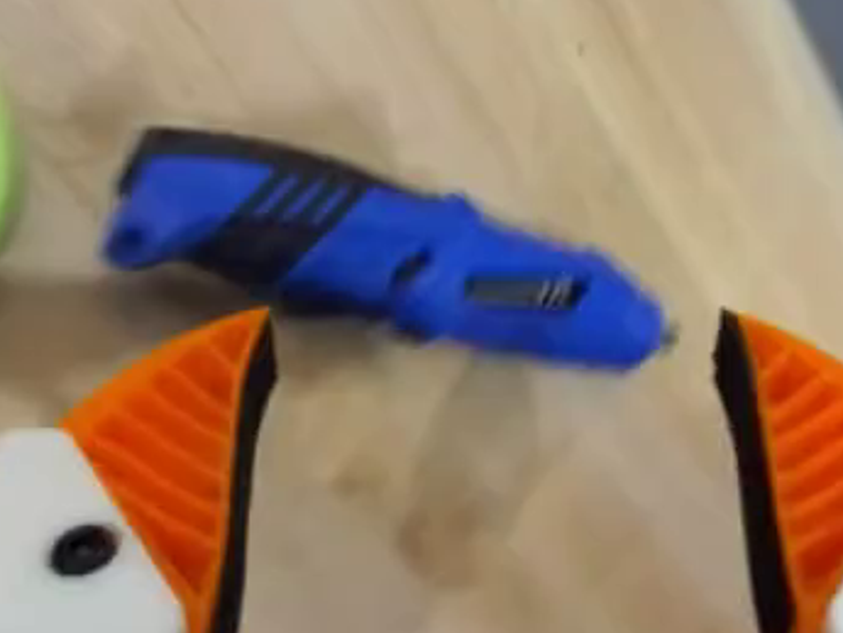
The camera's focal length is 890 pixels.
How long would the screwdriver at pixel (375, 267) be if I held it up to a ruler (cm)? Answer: About 20.6 cm.
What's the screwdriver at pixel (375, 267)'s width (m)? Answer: About 0.046 m.
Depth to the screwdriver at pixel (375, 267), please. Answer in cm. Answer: About 29.3 cm.
